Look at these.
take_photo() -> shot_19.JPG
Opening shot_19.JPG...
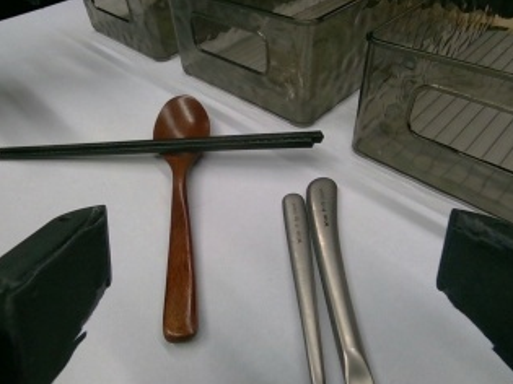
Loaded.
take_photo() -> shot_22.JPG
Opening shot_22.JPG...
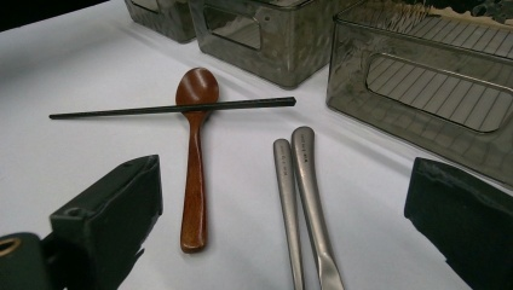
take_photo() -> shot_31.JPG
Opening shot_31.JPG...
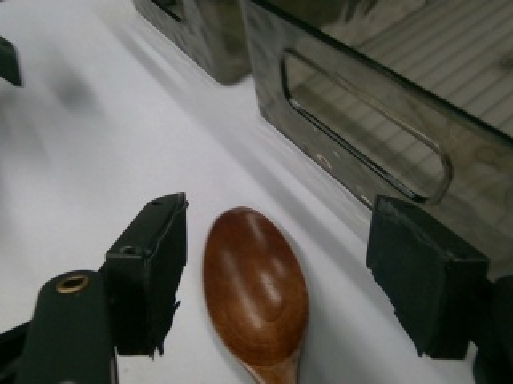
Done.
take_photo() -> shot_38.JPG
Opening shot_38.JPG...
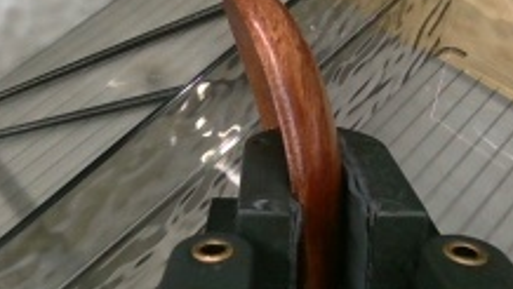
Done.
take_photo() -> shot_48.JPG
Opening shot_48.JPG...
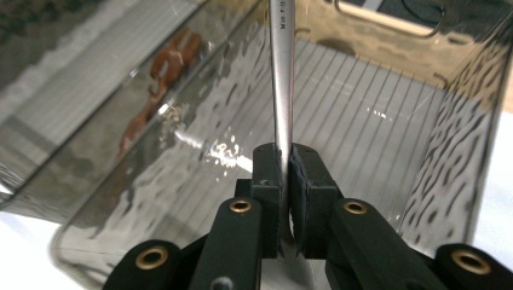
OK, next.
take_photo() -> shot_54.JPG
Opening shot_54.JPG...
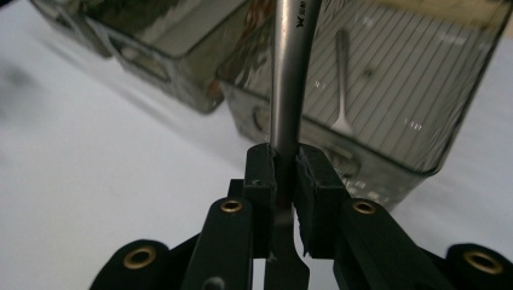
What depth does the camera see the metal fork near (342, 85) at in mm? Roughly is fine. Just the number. 264
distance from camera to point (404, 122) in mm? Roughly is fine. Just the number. 235
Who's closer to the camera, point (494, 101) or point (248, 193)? point (248, 193)
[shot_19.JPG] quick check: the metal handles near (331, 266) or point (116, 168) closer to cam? metal handles near (331, 266)
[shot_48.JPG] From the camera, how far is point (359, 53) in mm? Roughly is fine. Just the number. 247
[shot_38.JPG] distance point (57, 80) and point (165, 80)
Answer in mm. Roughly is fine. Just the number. 66
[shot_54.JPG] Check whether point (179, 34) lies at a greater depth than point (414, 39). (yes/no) yes
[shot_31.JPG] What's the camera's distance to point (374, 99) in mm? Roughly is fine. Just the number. 118
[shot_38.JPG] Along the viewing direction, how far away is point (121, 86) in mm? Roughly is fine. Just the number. 293
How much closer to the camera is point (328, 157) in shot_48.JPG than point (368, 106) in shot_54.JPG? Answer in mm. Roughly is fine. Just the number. 43
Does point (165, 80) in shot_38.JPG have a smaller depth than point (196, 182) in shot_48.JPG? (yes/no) no
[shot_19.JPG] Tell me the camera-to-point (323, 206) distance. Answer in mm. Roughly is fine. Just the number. 203
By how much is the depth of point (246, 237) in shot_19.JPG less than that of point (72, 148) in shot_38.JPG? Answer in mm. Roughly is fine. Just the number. 77
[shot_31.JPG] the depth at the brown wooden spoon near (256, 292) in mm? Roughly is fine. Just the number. 137
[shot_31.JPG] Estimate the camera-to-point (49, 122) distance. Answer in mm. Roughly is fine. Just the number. 240
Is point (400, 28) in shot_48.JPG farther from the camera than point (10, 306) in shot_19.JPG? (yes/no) yes
